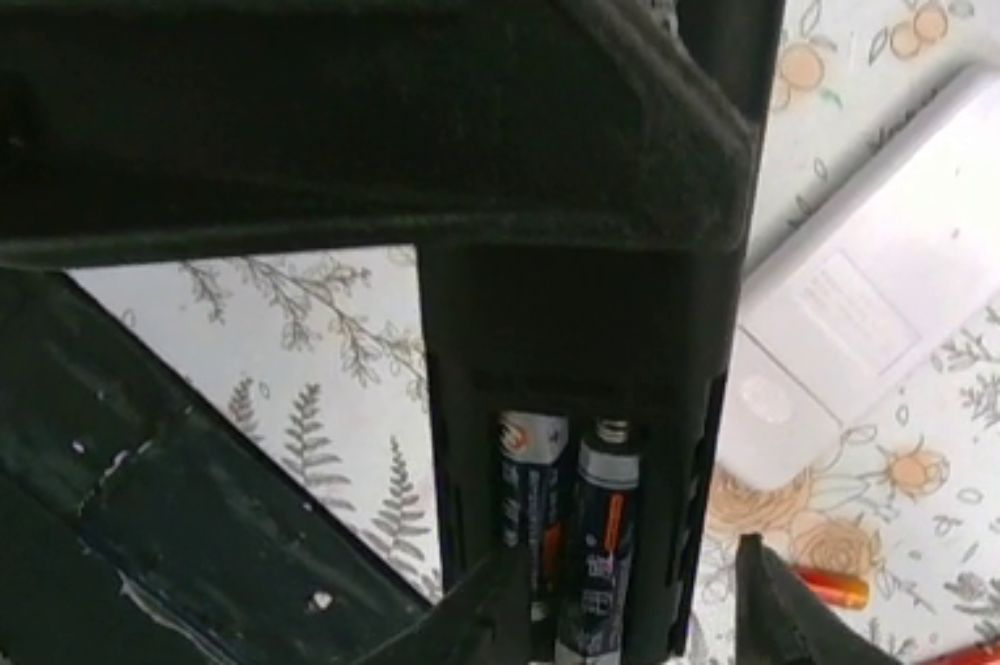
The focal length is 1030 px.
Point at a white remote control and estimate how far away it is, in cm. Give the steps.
Pixel: (982, 181)
Opposite edges: (817, 214), (936, 346)
Apparent size = √((936 − 817)² + (346 − 214)²) = 178 px
Real size ≈ 5.2 cm
Distance from the camera = focal length × real size / apparent size = 1030 × 5.2 / 178 = 30.1 cm
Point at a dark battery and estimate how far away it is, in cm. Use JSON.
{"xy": [608, 464], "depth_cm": 13.7}
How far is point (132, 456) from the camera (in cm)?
32.1
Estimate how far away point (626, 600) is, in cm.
15.7
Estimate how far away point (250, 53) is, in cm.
9.5
